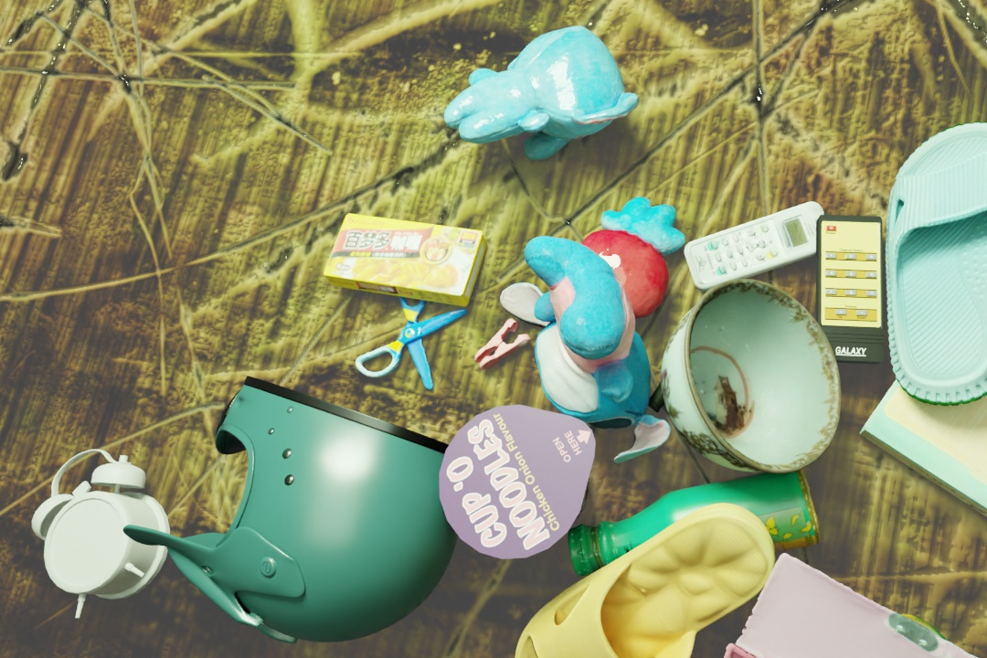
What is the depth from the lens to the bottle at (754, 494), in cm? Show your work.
Edge pixels: (567, 538), (814, 507)
Real size across the line of sight ≈ 21.4 cm
Size in the image = √((814 − 567)² + (538 − 507)²) = 249 px
Focal length ≈ 840 px
Distance from the camera = focal length × real size ÷ size in the image = 840 × 21.4 ÷ 249 = 72.2 cm
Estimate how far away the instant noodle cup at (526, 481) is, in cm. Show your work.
Edge pixels: (439, 479), (588, 479)
Real size across the line of sight ≈ 13.0 cm
Size in the image = 588 − 439 = 149 px
Distance from the camera = focal length × real size ÷ size in the image = 840 × 13.0 ÷ 149 = 73.3 cm
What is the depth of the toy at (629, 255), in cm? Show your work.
Edge pixels: (603, 213), (665, 297)
Real size across the line of sight ≈ 9.9 cm
Size in the image = √((665 − 603)² + (297 − 213)²) = 104 px
Distance from the camera = focal length × real size ÷ size in the image = 840 × 9.9 ÷ 104 = 80.0 cm
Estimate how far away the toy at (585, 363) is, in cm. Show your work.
Edge pixels: (535, 238), (639, 456)
Real size across the line of sight ≈ 20.7 cm
Size in the image = √((639 − 535)² + (456 − 238)²) = 242 px
Distance from the camera = focal length × real size ÷ size in the image = 840 × 20.7 ÷ 242 = 71.9 cm
